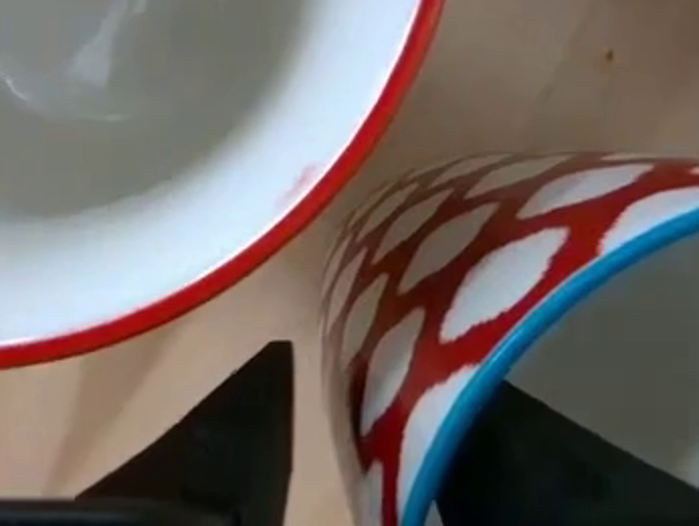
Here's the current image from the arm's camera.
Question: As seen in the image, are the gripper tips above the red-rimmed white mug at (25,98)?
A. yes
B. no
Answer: B

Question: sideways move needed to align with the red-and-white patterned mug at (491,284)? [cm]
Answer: right: 1.1 cm

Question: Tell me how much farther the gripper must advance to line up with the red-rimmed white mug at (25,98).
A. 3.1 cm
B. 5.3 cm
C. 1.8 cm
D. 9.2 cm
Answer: B

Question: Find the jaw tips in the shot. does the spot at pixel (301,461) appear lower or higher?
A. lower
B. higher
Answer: A

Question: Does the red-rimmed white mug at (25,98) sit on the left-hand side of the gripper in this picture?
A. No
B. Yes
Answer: B

